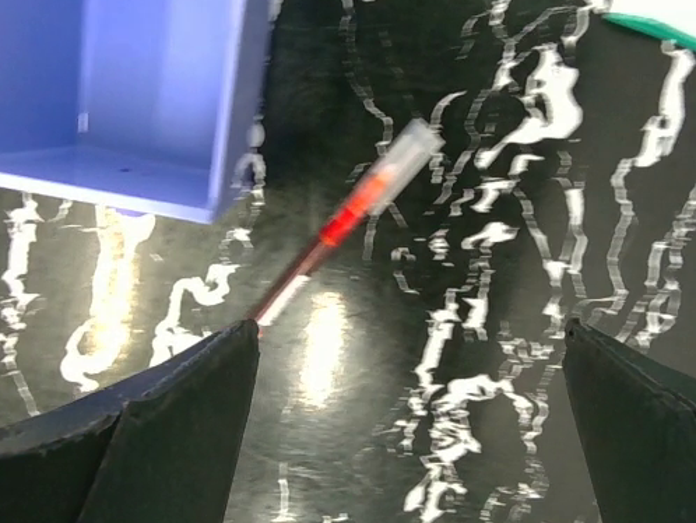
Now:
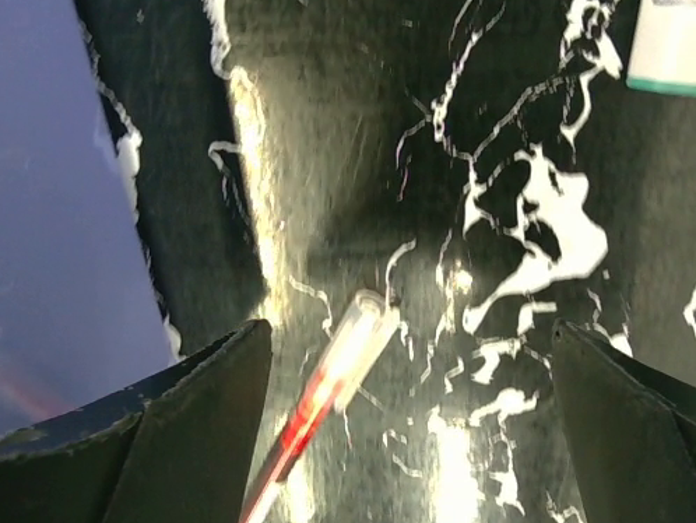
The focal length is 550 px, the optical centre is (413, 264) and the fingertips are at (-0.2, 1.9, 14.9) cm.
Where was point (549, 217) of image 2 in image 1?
[549, 93]
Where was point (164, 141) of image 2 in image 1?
out of view
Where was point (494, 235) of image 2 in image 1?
[509, 98]
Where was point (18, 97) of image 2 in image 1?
out of view
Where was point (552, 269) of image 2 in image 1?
[543, 130]
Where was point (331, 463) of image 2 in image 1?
[348, 272]
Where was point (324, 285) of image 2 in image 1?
[392, 111]
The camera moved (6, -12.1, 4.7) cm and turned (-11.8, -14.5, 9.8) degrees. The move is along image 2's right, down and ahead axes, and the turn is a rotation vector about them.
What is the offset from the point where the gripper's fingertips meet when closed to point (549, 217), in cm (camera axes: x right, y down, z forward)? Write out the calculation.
Same point in image 1: (549, 93)
Lens distortion: small
Without the rotation = (549, 93) rotated by (11.8, 14.5, -9.8) degrees = (683, -107)
Shift in y = -107 − 217 = -324 px
Pixels from centre = -107 − 264 = -371 px
Depth = (focal length × move down − pixels from centre × move ahead) / shift = (550 × (-12.1) − (-371) × 4.7) / (-324) = (-6655 − (-1743.7)) / (-324) = -4911.3 / (-324) = 15.2 cm
Right of the camera = (x − centre x) × depth / focal length = (549 − 413) × 15.2 / 550 = 3.8 cm
Down from the camera = (y − centre y) × depth / focal length = (217 − 264) × 15.2 / 550 = -1.3 cm
From the fingertips = (right, down, depth) − fingertips = (3.8, -1.3, 15.2) − (-0.2, 1.9, 14.9) = (4.0, -3.2, 0.3) cm
If I closed now, would that point be between the fingertips? no
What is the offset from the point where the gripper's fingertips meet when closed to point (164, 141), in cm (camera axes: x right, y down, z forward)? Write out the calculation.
Same point in image 1: out of view, so can't triangulate
Depth ≈ 15.2 cm
Right of the camera = (x − centre x) × depth / focal length = (164 − 413) × 15.2 / 550 = -6.9 cm
Down from the camera = (y − centre y) × depth / focal length = (141 − 264) × 15.2 / 550 = -3.4 cm
From the fingertips = (right, down, depth) − fingertips = (-6.9, -3.4, 15.2) − (-0.2, 1.9, 14.9) = (-6.7, -5.3, 0.3) cm
If I closed now, would that point be between the fingertips? no
